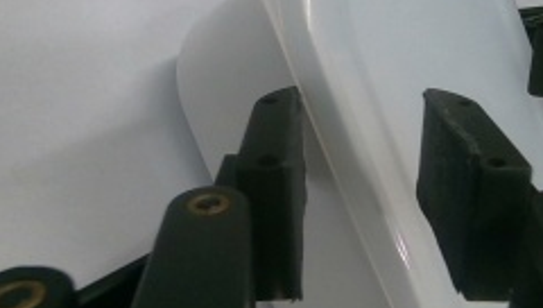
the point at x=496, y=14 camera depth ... 177 mm
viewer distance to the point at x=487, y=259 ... 79 mm
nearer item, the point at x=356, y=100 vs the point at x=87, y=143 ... the point at x=356, y=100
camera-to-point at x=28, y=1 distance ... 143 mm
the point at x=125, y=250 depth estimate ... 140 mm
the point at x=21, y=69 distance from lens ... 137 mm
